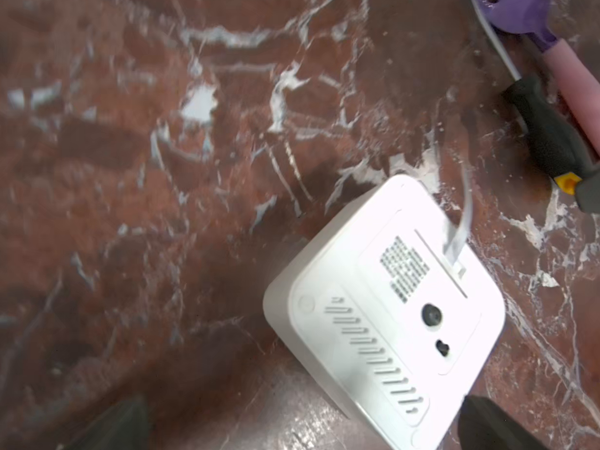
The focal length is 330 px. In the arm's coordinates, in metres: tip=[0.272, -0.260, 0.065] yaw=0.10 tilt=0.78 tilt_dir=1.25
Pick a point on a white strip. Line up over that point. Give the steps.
White strip: at (458, 242)
Going straight down, the gripper lands at: (255, 378)
Offset right in the picture ≈ 0.083 m
Offset up in the picture ≈ 0.056 m
Picture right, in the arm's axes = (cos(yaw), sin(yaw)) = (cos(0.10), sin(0.10)) = (0.995, 0.100)
Picture up, in the arm's axes = (-sin(yaw), cos(yaw)) = (-0.100, 0.995)
Move = offset right × picture right + offset up × picture up = 0.083 × (0.995, 0.100) + 0.056 × (-0.100, 0.995) = (0.077, 0.064) m
New position = tip + move = (0.272, -0.260) + (0.077, 0.064) = (0.349, -0.196) m
Length of the move = √(0.077² + 0.064²) = 0.100 m
Lined up already (within 0.02 m)? 0.100 ≥ 0.02, so no
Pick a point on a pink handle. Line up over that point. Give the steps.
Pink handle: at (590, 102)
Going straight down, the gripper lands at: (255, 378)
Offset right in the picture ≈ 0.258 m
Offset up in the picture ≈ 0.175 m
Picture right, in the arm's axes = (cos(yaw), sin(yaw)) = (cos(0.10), sin(0.10)) = (0.995, 0.100)
Picture up, in the arm's axes = (-sin(yaw), cos(yaw)) = (-0.100, 0.995)
Move = offset right × picture right + offset up × picture up = 0.258 × (0.995, 0.100) + 0.175 × (-0.100, 0.995) = (0.239, 0.200) m
New position = tip + move = (0.272, -0.260) + (0.239, 0.200) = (0.511, -0.060) m
Length of the move = √(0.239² + 0.200²) = 0.312 m
Lined up already (within 0.02 m)? 0.312 ≥ 0.02, so no
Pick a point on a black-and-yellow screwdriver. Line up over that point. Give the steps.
Black-and-yellow screwdriver: at (546, 134)
Going straight down, the gripper lands at: (255, 378)
Offset right in the picture ≈ 0.200 m
Offset up in the picture ≈ 0.140 m
Picture right, in the arm's axes = (cos(yaw), sin(yaw)) = (cos(0.10), sin(0.10)) = (0.995, 0.100)
Picture up, in the arm's axes = (-sin(yaw), cos(yaw)) = (-0.100, 0.995)
Move = offset right × picture right + offset up × picture up = 0.200 × (0.995, 0.100) + 0.140 × (-0.100, 0.995) = (0.185, 0.159) m
New position = tip + move = (0.272, -0.260) + (0.185, 0.159) = (0.457, -0.101) m
Length of the move = √(0.185² + 0.159²) = 0.244 m
Lined up already (within 0.02 m)? 0.244 ≥ 0.02, so no
